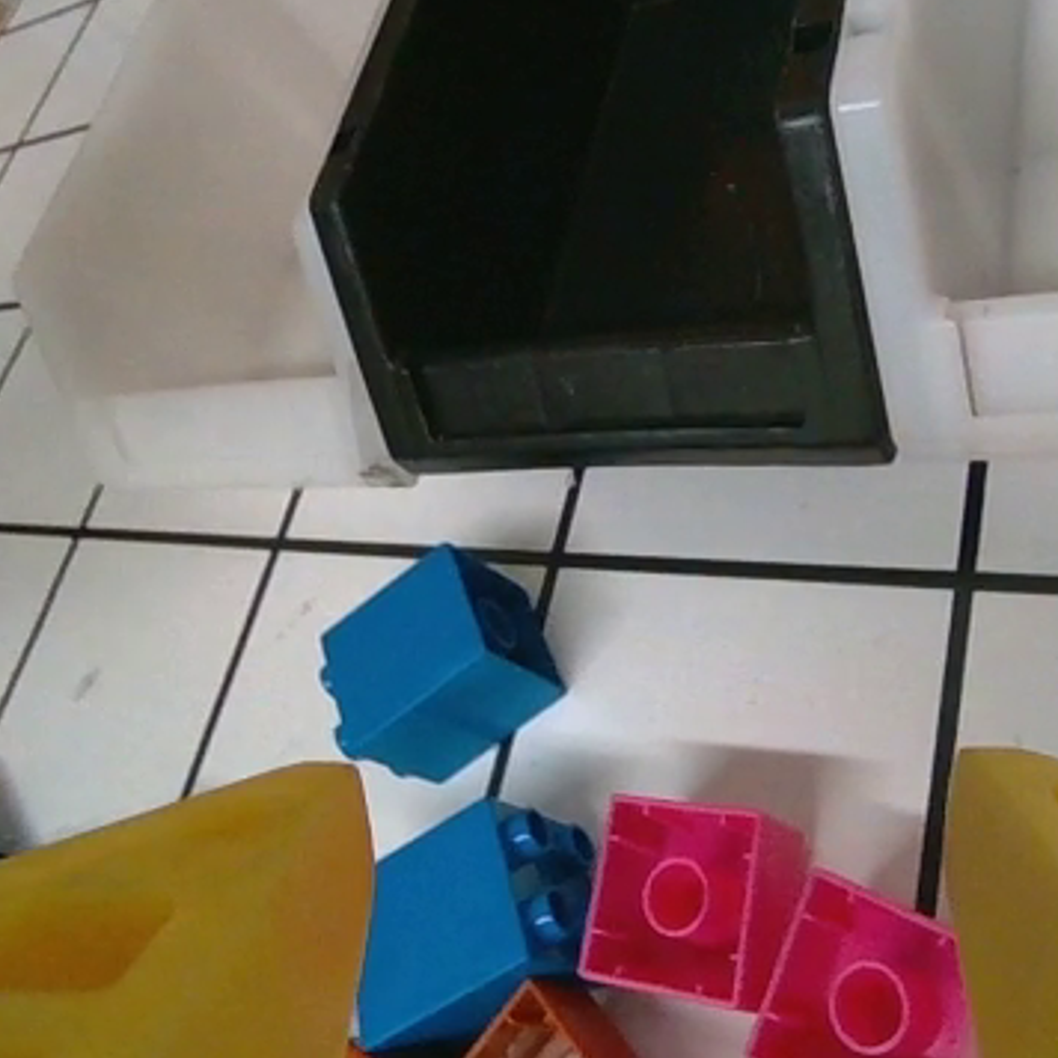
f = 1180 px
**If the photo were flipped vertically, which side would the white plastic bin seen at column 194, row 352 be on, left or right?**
left

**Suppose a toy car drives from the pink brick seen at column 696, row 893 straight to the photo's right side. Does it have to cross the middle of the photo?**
no

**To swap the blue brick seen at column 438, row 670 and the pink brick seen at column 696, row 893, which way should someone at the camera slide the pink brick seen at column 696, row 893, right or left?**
left

